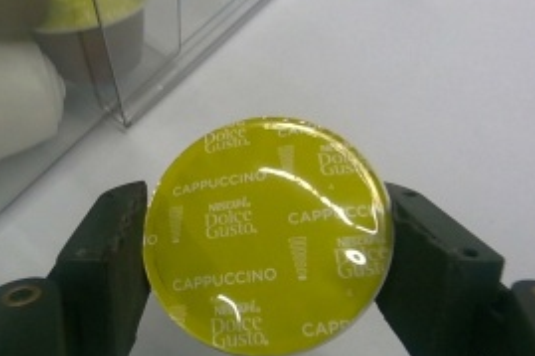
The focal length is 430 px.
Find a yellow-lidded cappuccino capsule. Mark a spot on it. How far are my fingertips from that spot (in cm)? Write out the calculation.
Where the fingertips would meet: at (252, 213), depth ~ 11.2 cm
Yellow-lidded cappuccino capsule: at (269, 233), depth ~ 7.5 cm
Forward = object depth - fingertip depth = 7.5 - 11.2 = -3.7 cm
Right of the fingertips ~ 0.0 cm
Down from the fingertips ~ 0.1 cm
Straight-line distance = sqrt(forward**2 + right**2 + down**2) = sqrt((-3.7)**2 + 0.0**2 + 0.1**2) = 3.7 cm
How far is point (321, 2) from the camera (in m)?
0.232
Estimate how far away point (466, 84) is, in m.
0.214
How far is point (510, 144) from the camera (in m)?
0.201
